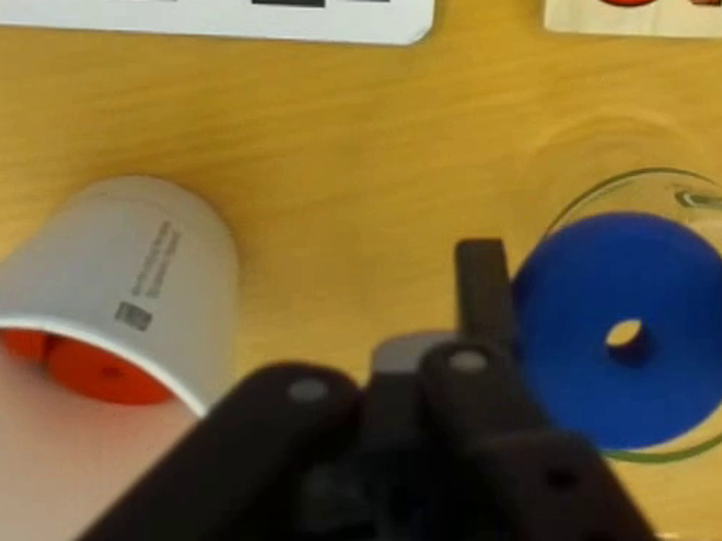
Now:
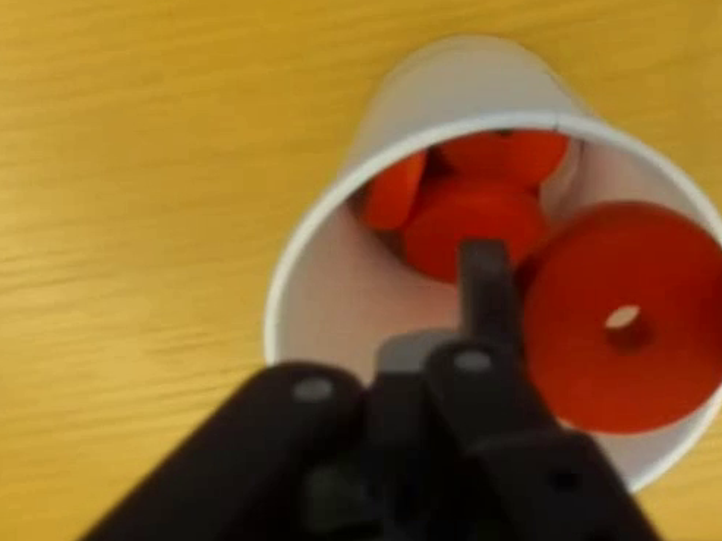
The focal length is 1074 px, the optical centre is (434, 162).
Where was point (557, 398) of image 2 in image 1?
moved
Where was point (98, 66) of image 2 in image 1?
out of view
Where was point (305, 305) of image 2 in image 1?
out of view
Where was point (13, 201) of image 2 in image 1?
out of view
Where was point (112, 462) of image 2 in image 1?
out of view
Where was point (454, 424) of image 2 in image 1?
on the gripper
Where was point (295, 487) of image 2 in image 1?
on the gripper
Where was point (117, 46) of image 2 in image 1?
out of view
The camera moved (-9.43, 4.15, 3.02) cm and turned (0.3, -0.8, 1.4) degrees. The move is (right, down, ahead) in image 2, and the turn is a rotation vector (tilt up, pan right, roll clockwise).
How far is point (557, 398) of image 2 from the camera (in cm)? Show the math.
Same point in image 1: it moved, so can't triangulate
Depth by eye ≈ 16.6 cm
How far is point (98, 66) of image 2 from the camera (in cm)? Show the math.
Same point in image 1: out of view, so can't triangulate
Depth by eye ≈ 28.8 cm
